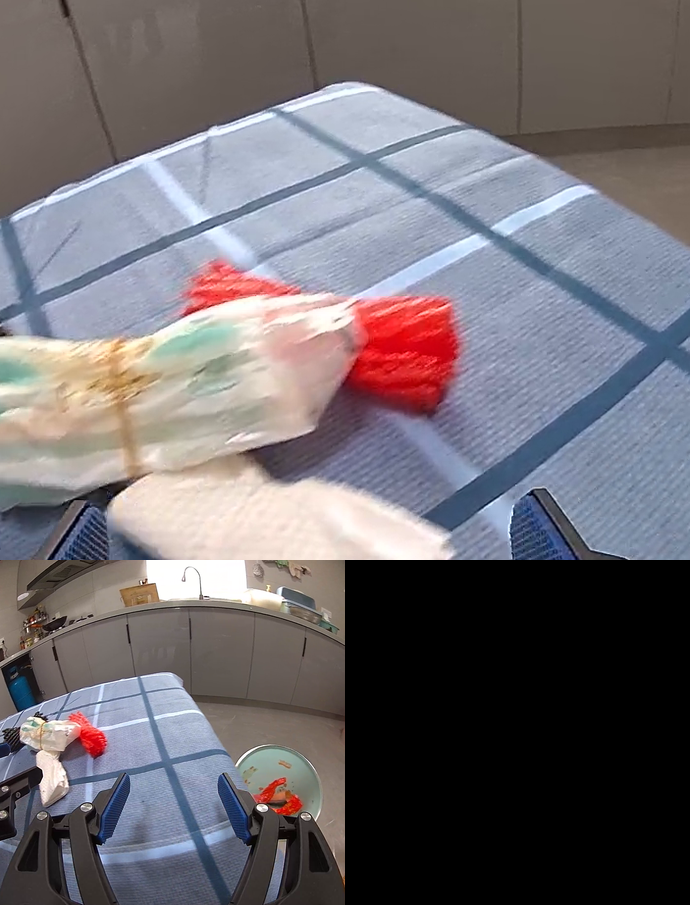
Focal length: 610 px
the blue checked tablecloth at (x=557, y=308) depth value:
25.3 cm
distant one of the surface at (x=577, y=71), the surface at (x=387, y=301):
The surface at (x=577, y=71)
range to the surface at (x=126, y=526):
17.2 cm
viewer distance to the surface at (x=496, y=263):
28.0 cm
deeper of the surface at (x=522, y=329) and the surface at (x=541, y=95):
The surface at (x=541, y=95)
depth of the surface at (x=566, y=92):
122.8 cm
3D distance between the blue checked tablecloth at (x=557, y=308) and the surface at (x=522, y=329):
2.2 cm
